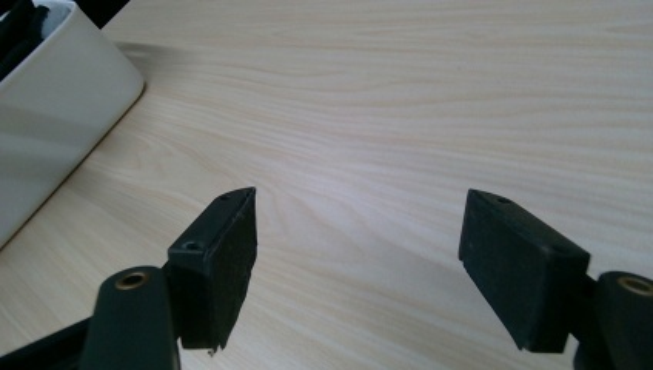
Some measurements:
1. What is the depth value of the white bin @ (54, 116)? (in cm) A rough figure will do. Return JSON.
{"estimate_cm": 31}
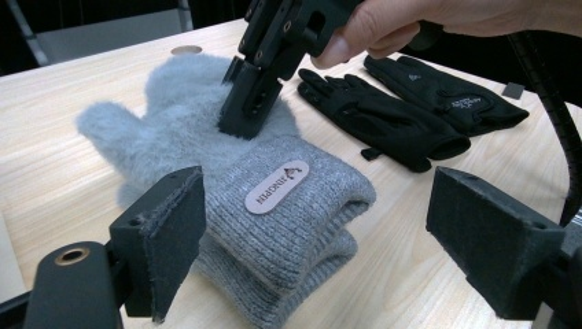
2. What is the depth value of pixel (358, 73)? (in cm) A rough figure will do. Return JSON.
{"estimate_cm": 43}
